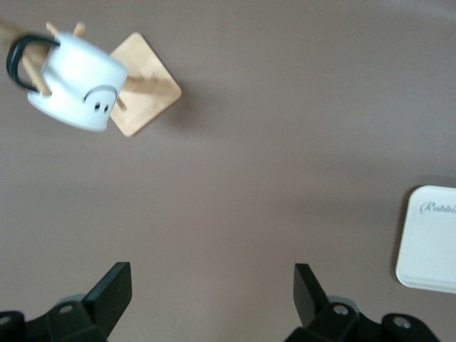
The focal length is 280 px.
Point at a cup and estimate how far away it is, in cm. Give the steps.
Pixel: (84, 78)
Endpoints: (46, 113), (81, 38)
Size in pixels = √((81 - 46)² + (113 - 38)²) = 83 px
Actual size ≈ 9.5 cm
Depth = focal length × actual size / size in pixels = 280 × 9.5 / 83 = 32.0 cm
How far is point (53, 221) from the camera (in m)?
0.66
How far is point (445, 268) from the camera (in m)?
0.57
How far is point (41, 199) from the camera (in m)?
0.66
